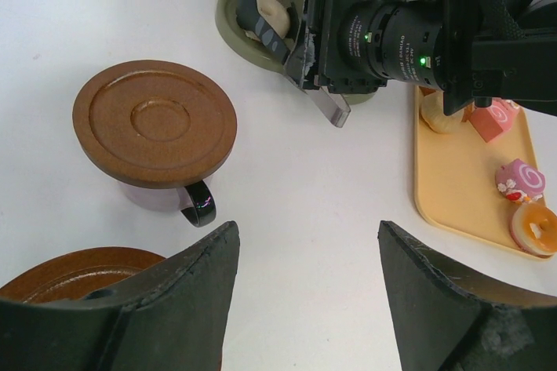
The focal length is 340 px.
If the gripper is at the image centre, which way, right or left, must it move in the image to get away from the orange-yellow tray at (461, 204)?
left
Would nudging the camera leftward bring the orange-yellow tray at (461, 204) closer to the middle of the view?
no
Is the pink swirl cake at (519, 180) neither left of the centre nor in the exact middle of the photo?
yes
